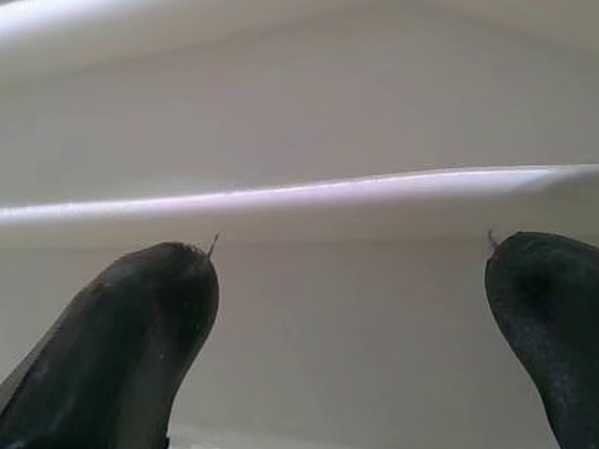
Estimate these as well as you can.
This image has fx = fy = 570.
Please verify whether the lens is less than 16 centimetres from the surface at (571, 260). yes
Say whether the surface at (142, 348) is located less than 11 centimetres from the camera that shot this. yes
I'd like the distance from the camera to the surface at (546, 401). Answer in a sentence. The surface at (546, 401) sits about 8.4 centimetres away.
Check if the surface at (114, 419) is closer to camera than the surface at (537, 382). yes
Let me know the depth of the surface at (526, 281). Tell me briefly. About 8.7 centimetres.
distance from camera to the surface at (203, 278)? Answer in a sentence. It's about 9.8 centimetres away.
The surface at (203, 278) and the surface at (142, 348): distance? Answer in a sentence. I get 2.6 centimetres.
